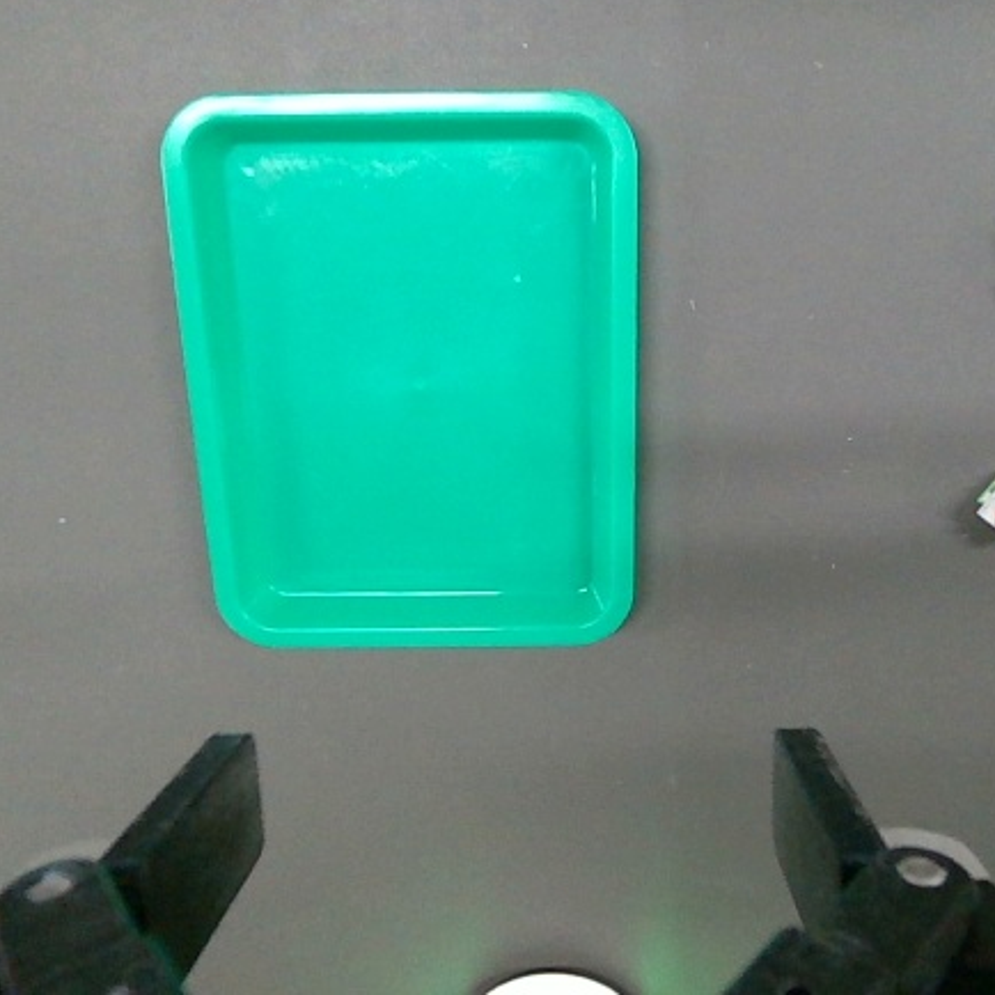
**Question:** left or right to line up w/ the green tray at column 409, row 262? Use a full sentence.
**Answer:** For alignment with the green tray at column 409, row 262, the direction of travel is left.

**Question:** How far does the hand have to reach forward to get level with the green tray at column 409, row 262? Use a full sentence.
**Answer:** Counting only the direction the gripper points, the green tray at column 409, row 262 is ahead of the jaw tips by 37.9 cm.

